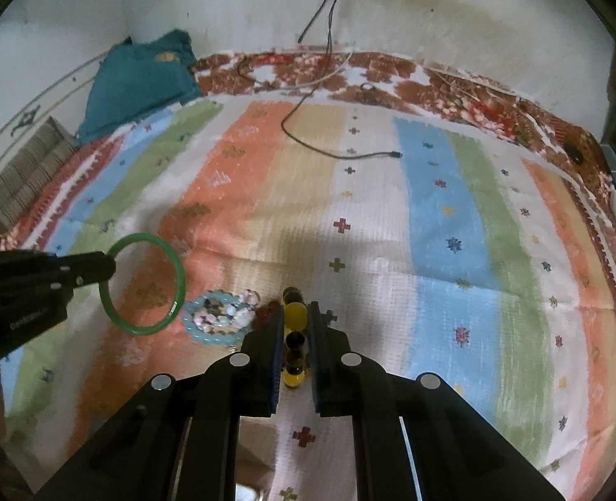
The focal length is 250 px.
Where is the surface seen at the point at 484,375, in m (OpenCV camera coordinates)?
(0.179, 0.125, 0.186)

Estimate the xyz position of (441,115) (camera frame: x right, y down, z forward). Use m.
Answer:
(0.330, -0.328, 0.493)

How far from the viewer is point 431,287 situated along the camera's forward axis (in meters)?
0.236

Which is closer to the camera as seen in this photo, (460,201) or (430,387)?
(430,387)

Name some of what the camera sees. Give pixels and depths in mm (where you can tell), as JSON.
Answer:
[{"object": "pale blue bead bracelet", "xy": [200, 334]}, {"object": "teal cloth", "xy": [139, 79], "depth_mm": 503}, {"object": "black cable", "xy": [352, 158]}, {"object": "pearly shell bracelet", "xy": [230, 310]}, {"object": "black-and-yellow beaded bracelet", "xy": [293, 313]}]

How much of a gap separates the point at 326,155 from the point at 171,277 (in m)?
0.281

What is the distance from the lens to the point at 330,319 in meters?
0.231

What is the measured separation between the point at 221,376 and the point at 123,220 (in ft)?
1.117

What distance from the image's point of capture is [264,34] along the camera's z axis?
63.4 centimetres

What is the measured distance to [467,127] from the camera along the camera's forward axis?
0.474 m

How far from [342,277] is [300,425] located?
0.484ft

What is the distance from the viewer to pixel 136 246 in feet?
0.900

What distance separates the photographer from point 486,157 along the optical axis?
0.406 m

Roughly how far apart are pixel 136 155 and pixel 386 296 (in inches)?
20.46

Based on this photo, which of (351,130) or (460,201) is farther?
(351,130)

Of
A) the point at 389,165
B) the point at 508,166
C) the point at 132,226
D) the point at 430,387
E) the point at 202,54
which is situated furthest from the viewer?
the point at 202,54

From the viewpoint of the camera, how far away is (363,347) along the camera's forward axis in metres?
0.213

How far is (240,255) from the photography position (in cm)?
27.2
